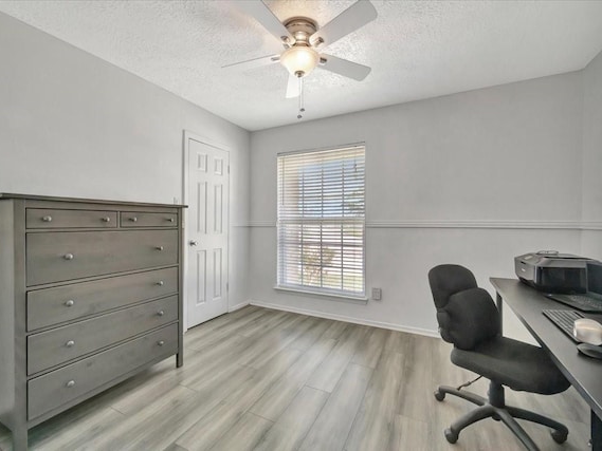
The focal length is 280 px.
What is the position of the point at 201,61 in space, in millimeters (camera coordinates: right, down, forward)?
(-808, -1326, 2215)

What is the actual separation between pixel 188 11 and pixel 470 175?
270 centimetres

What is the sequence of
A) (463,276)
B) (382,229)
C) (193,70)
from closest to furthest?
1. (463,276)
2. (193,70)
3. (382,229)

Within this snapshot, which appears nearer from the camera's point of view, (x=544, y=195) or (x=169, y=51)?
(x=169, y=51)

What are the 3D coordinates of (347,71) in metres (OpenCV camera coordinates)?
(0.32, -1.07, 1.91)

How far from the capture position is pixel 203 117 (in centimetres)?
315

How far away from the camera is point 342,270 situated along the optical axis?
3361mm

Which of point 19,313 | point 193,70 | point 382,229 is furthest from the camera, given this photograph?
point 382,229

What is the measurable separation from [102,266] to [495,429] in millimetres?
2539

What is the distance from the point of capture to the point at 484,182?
8.79 feet

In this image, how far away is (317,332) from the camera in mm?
2973

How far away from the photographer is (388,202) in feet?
10.1

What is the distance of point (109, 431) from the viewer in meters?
1.54

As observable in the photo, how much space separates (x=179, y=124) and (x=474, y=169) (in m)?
3.01

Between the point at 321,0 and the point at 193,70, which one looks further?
the point at 193,70

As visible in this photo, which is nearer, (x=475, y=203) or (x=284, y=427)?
(x=284, y=427)

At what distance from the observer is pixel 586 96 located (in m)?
2.29

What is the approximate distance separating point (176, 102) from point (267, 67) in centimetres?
114

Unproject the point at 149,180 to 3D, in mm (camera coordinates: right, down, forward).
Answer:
(-1441, -431, 2594)

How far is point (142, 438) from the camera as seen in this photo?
1.49 meters

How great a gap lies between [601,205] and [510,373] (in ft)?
5.54

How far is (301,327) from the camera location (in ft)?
10.1

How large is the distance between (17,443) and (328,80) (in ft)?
10.3
